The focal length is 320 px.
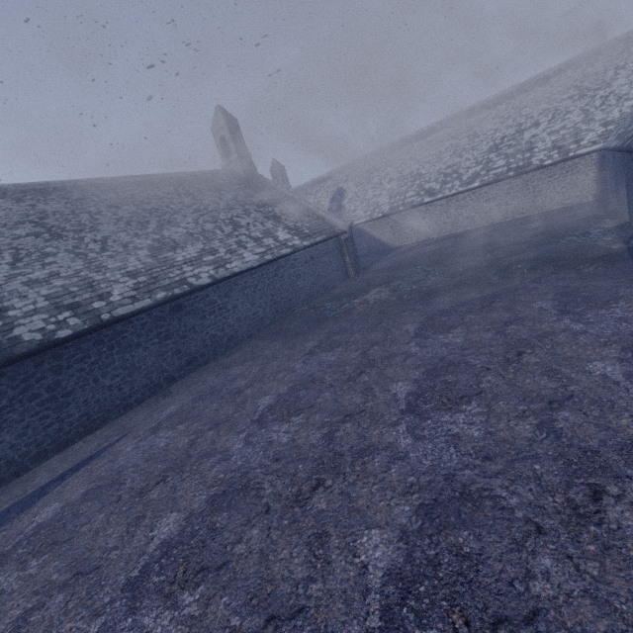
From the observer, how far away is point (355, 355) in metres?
8.73

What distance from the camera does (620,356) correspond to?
5.34 m

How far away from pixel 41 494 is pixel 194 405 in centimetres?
358

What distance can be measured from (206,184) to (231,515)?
734 inches

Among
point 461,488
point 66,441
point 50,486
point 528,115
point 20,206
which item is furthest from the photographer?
point 528,115

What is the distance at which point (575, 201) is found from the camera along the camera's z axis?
20.1 metres

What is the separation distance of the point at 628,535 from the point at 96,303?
12.5m

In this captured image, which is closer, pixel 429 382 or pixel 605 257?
pixel 429 382

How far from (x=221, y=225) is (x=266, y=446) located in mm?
12781

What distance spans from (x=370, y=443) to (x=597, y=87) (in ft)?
92.0

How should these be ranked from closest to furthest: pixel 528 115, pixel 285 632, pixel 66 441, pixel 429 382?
pixel 285 632, pixel 429 382, pixel 66 441, pixel 528 115

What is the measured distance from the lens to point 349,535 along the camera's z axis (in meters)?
3.83

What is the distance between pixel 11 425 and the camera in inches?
317

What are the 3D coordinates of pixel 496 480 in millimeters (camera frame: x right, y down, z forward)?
(2221, 2025, 3916)

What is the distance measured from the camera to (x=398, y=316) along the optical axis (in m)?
10.7

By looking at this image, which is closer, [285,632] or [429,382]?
[285,632]

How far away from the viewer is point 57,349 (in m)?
8.88

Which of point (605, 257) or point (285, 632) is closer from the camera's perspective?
point (285, 632)

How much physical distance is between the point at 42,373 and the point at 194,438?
16.5 feet

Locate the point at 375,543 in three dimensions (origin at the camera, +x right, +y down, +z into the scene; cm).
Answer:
(68, 261, 364)

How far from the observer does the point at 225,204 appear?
17.7m

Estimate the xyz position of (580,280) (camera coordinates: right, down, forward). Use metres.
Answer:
(7.33, -1.00, 8.80)

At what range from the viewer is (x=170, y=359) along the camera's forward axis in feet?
36.9
